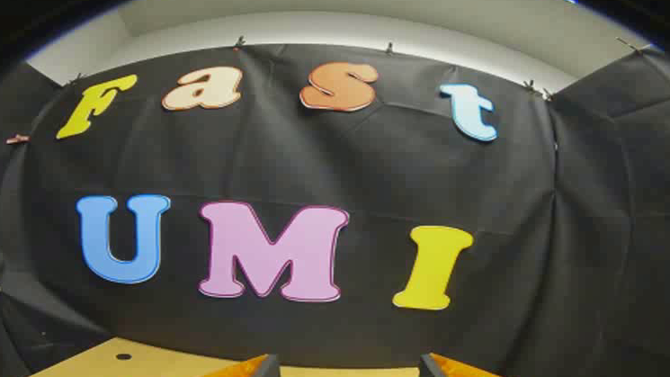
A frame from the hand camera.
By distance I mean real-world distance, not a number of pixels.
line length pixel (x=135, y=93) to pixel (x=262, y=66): 0.393 m.
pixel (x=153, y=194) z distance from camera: 0.644 m.
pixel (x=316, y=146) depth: 0.702 m.
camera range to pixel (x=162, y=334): 0.630 m.
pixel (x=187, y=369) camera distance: 0.612 m.
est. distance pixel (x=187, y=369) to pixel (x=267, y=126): 0.816 m.
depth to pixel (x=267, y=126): 0.692 m.
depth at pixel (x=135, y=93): 0.671 m.
